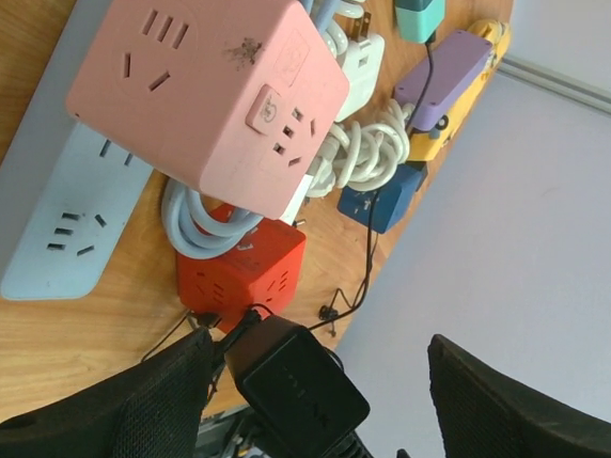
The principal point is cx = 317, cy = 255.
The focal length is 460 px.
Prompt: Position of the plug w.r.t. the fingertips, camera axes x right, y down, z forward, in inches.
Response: (-0.2, 0.9, -0.3)

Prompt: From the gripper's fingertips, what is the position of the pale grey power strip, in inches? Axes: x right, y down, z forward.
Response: (-3.7, -1.2, 0.5)

